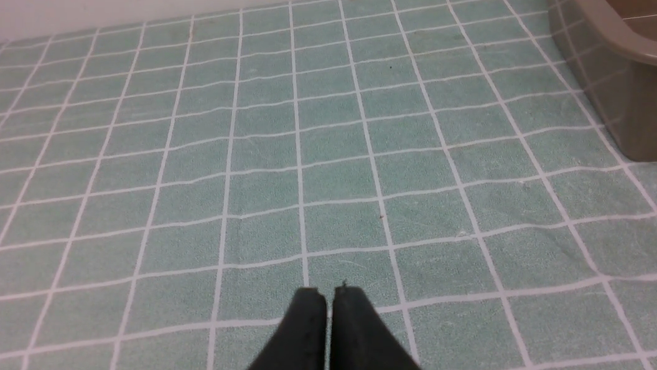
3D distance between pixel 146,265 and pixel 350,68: 22.7 cm
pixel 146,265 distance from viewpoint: 31.5 cm
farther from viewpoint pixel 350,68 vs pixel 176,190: pixel 350,68
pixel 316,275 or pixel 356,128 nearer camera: pixel 316,275
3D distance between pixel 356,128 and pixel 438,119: 5.6 cm
